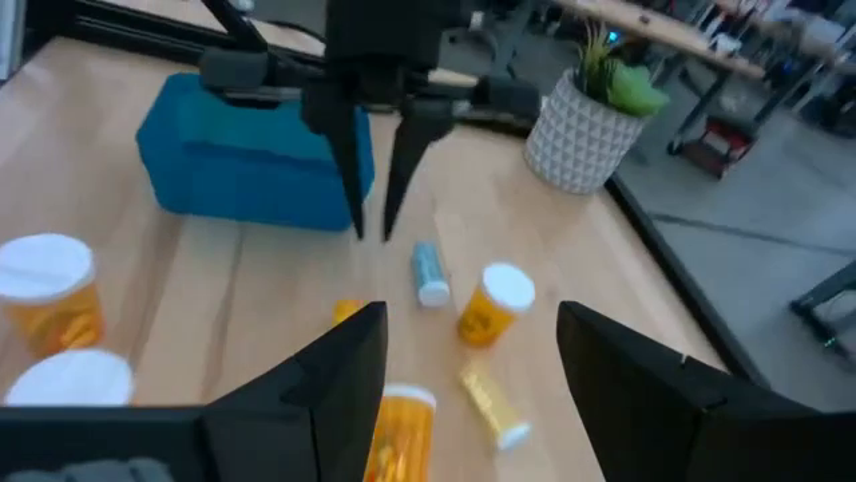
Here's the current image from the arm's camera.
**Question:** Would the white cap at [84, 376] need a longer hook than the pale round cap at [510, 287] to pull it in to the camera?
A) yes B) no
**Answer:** B) no

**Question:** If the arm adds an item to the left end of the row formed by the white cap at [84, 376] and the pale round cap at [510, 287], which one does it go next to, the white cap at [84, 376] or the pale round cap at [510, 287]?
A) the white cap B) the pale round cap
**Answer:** A) the white cap

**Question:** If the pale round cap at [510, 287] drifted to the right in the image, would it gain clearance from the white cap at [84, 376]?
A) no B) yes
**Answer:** B) yes

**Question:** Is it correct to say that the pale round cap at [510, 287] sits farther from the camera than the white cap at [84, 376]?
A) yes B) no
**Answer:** A) yes

